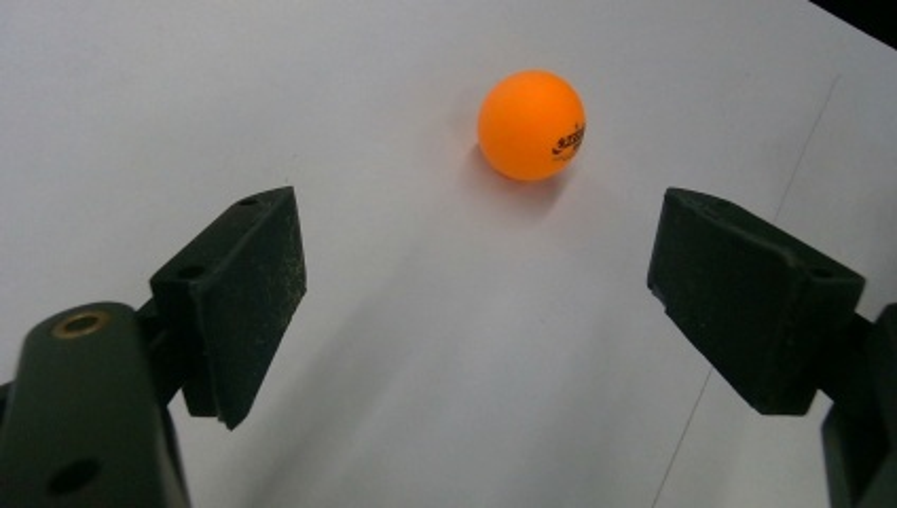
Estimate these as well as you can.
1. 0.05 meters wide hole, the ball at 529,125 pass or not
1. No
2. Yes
2
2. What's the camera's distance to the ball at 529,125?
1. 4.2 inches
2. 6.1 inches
2
